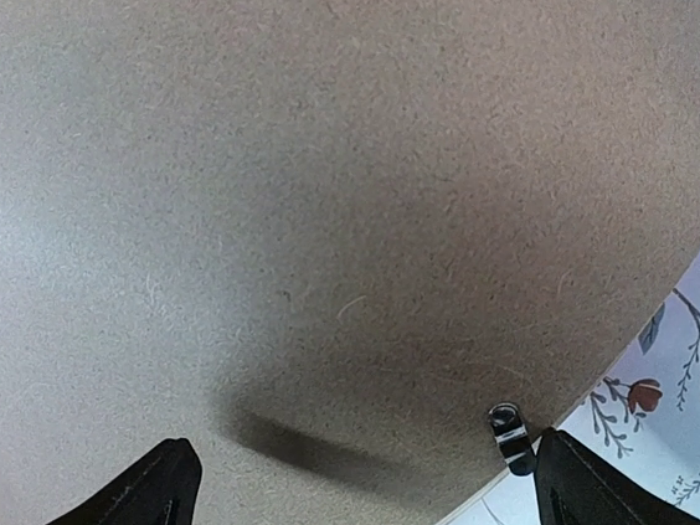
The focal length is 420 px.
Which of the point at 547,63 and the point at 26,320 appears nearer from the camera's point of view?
the point at 547,63

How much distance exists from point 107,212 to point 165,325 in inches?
1.31

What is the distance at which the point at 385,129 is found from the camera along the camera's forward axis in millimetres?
81

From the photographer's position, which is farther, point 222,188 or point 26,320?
point 26,320

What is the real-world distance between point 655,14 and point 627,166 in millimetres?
37

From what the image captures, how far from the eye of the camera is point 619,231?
77 mm

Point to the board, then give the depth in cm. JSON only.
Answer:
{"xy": [332, 178], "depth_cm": 8.5}

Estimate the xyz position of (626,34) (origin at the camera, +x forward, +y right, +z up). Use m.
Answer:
(0.067, 0.058, 0.048)

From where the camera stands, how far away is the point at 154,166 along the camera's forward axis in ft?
0.303

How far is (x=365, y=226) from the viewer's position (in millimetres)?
86

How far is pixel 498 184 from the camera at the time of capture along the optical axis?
0.262 ft

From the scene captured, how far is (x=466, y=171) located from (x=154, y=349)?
3.50 inches

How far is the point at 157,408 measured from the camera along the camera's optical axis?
0.108 meters

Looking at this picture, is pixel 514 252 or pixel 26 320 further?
pixel 26 320

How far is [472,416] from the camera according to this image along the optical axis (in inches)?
3.64

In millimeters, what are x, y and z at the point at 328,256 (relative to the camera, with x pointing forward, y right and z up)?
(89, -5, 1)

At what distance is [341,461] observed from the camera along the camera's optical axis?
102 millimetres

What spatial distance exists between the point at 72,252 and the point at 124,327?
2.6 cm
